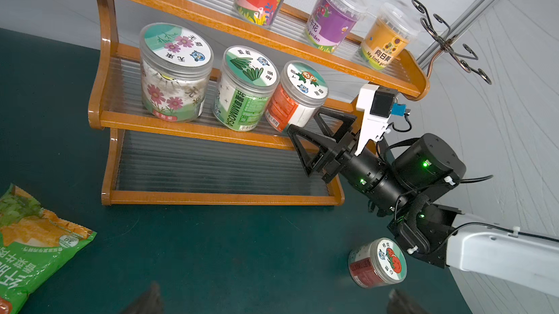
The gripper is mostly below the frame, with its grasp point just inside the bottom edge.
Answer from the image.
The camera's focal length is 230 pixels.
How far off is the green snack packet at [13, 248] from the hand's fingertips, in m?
0.367 metres
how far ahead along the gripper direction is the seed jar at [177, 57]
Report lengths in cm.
22.8 centimetres
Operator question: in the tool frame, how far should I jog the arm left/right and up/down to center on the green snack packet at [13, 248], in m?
0.318 metres left and 0.113 metres down
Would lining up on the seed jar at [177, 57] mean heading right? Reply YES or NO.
NO
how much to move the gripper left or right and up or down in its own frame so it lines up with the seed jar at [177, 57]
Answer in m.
0.114 metres left and 0.080 metres up
